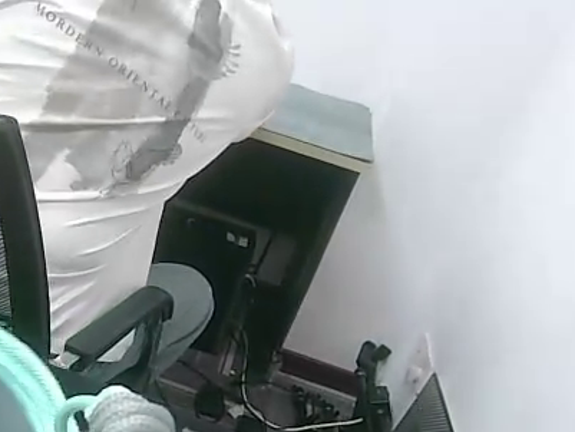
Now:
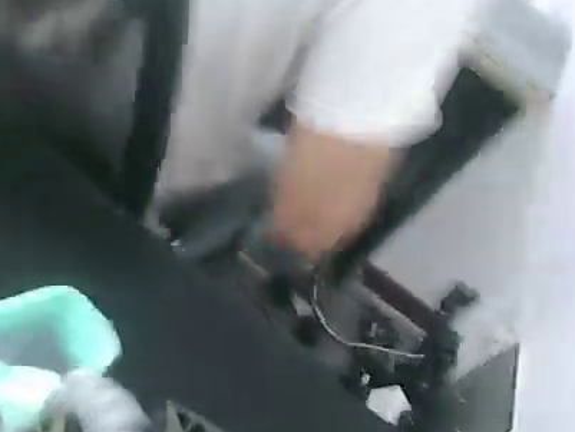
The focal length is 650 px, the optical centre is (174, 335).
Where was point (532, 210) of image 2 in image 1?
[405, 260]
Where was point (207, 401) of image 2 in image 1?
out of view
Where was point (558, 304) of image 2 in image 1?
[455, 332]
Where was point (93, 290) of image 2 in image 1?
hidden
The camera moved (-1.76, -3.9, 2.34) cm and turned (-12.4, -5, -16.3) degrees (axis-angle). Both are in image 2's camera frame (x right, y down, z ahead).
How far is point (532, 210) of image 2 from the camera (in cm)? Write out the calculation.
Match in image 1: (405, 260)
Lens distortion: small
Corrected for the turn = (405, 260) rotated by (12.4, 5, 16.3) degrees = (515, 191)
Disparity in y = 191 - 210 = -19 px
Pixels from centre = 191 - 335 = -144 px
Depth = (focal length * move down - pixels from centre * move ahead) / disparity = (650 * (-3.9) - (-144) * 2.34) / (-19) = (-2535 - (-336.96)) / (-19) = -2198.04 / (-19) = 115.7 cm
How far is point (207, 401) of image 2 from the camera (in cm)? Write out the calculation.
Match in image 1: out of view, so can't triangulate
Depth ~ 45.6 cm
